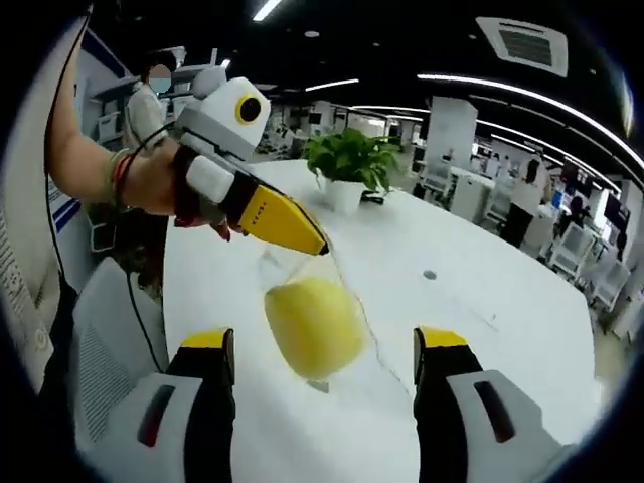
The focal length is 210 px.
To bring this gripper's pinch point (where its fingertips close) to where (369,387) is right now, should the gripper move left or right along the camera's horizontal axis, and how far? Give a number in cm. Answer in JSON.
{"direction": "right", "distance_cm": 5.9}

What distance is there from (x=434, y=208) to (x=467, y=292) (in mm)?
654

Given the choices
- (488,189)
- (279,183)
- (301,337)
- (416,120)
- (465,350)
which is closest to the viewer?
(465,350)

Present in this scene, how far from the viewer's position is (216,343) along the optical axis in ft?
0.270

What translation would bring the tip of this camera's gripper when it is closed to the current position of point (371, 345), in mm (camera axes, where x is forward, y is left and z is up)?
(201, -73, -130)

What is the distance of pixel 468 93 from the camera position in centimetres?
333.4

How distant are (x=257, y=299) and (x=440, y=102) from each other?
6.159 m

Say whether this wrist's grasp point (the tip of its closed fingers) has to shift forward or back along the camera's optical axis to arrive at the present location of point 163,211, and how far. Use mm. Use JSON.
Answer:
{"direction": "forward", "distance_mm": 28}

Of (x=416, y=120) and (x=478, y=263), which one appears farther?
(x=416, y=120)

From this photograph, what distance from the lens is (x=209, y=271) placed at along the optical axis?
0.470m

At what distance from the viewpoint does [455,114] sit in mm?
4005

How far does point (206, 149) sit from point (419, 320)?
0.439 m

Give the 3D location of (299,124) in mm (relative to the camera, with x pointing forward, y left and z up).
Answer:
(5751, 722, 3458)

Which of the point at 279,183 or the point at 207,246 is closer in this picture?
the point at 207,246

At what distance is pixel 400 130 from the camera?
17.200 feet

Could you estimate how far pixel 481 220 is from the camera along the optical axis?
2594 mm

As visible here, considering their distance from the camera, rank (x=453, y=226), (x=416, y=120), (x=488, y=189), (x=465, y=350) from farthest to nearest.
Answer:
(x=416, y=120) > (x=488, y=189) > (x=453, y=226) > (x=465, y=350)

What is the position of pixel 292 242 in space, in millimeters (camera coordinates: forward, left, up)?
(119, 17, -2)

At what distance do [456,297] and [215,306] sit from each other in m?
0.544

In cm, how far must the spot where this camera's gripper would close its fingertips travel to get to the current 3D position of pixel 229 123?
17.6

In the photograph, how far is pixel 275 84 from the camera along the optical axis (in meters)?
5.035

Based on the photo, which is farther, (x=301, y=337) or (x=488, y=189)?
(x=488, y=189)

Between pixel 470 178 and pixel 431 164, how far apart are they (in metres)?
0.851

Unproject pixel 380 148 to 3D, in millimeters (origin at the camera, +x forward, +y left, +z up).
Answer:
(713, -212, 332)

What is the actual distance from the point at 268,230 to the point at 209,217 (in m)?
0.056

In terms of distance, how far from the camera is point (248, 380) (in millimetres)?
253

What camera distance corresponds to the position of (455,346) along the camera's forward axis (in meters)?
0.072
